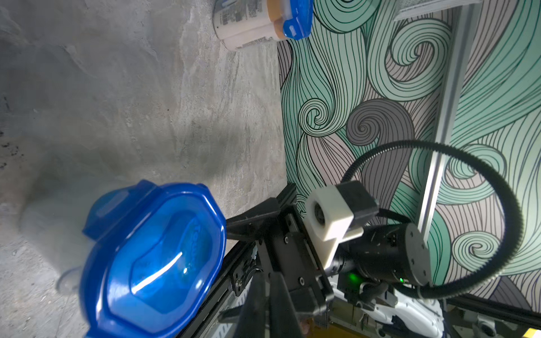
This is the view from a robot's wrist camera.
**Do you need to move left to be aligned with the blue lid @ (297, 26)? Answer yes or no.**
no

**How far vertically does the blue lid @ (297, 26) sit from the gripper's forward line, in the gripper's own frame?**
14 centimeters up

**How far does the hand need to go straight ahead to be even with the blue lid @ (297, 26)?**
25 centimeters

